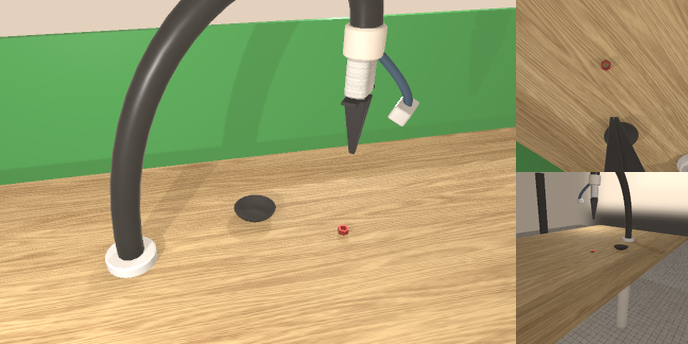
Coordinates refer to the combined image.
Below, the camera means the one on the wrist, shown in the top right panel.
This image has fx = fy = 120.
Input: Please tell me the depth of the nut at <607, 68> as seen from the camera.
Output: Approx. 0.258 metres
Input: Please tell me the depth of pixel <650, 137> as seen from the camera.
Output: Approx. 0.341 metres
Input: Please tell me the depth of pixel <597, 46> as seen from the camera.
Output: Approx. 0.249 metres
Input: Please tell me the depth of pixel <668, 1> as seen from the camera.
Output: Approx. 0.219 metres
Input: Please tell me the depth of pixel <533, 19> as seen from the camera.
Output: Approx. 0.230 metres
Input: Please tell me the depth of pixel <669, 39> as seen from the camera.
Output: Approx. 0.243 metres
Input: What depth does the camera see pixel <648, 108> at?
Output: Approx. 0.305 metres
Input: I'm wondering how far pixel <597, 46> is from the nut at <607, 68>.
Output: Approx. 0.047 metres
